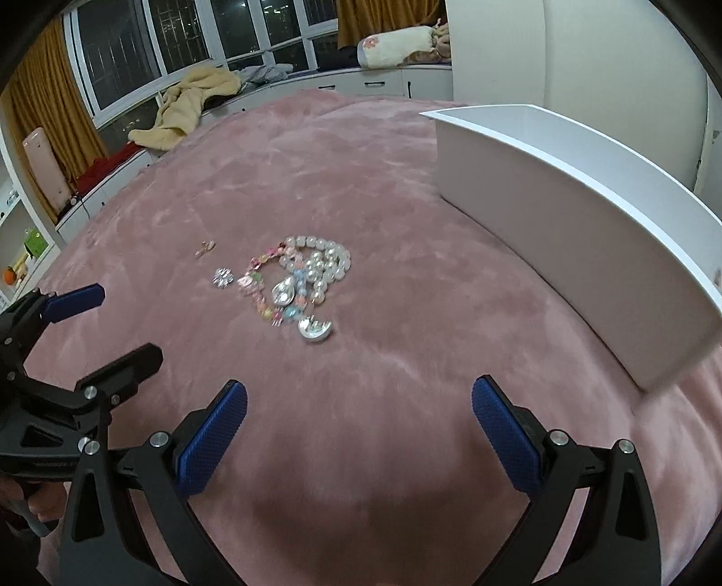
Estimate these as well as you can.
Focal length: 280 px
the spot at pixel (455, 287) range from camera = 0.197 m
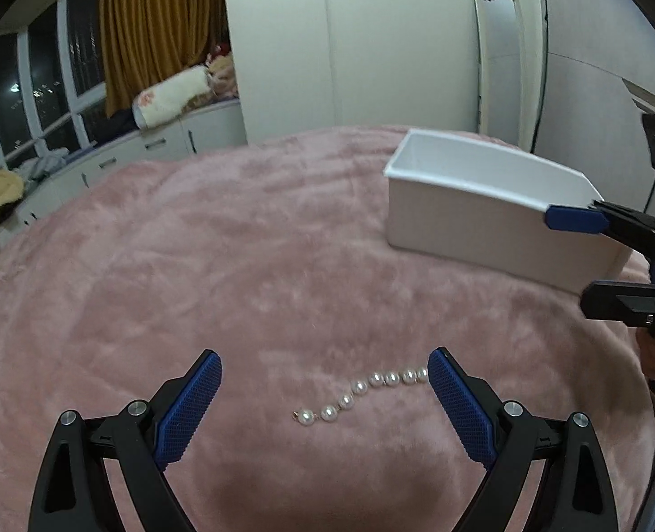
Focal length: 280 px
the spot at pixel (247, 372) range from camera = 0.200 m
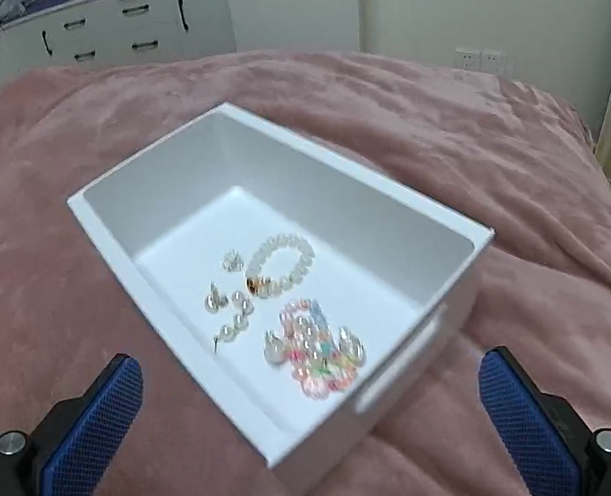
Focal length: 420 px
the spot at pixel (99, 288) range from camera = 0.371 m
